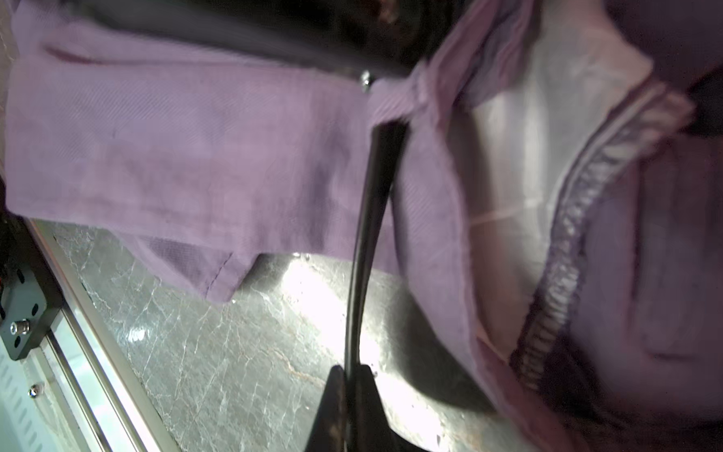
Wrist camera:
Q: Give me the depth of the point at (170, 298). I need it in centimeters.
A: 18.4 cm
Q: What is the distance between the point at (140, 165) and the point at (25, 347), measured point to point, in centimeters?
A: 22.8 cm
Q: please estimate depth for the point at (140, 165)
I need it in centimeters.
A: 13.6 cm
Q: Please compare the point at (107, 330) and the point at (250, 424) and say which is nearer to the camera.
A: the point at (250, 424)
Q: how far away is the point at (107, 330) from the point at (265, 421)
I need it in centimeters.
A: 15.3 cm
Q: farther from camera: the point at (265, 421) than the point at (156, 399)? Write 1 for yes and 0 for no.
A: 0
